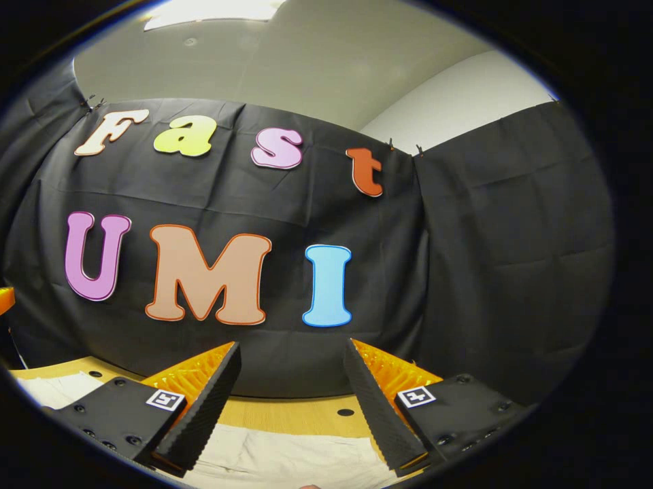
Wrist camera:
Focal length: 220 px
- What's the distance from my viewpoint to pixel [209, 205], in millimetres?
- Maybe 628 mm.
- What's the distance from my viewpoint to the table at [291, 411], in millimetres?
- Maybe 493 mm.
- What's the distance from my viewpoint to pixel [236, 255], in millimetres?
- Maybe 620 mm.
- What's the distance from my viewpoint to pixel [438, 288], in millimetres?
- Maybe 875 mm.
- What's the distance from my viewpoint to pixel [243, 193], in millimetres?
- Maybe 691 mm.
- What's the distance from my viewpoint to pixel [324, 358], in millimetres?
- Maybe 622 mm.
